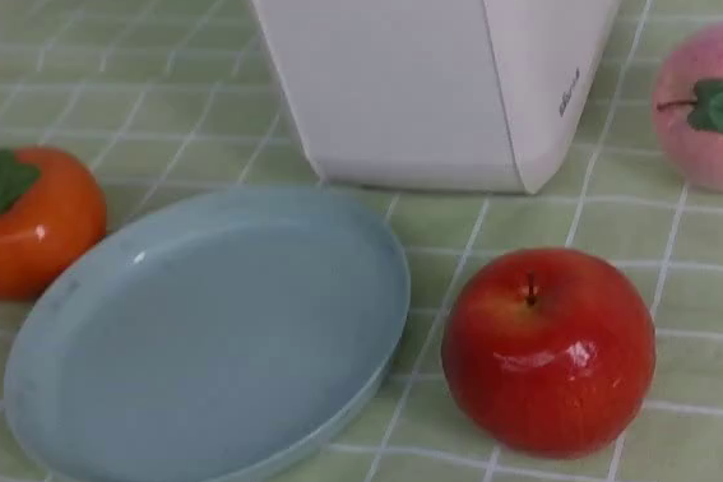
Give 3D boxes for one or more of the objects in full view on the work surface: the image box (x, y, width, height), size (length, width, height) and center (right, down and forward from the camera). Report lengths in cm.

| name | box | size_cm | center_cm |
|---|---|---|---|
| red apple | [441, 247, 214, 212] | [6.7, 6.6, 7.2] | [7.2, 5.3, 42.6] |

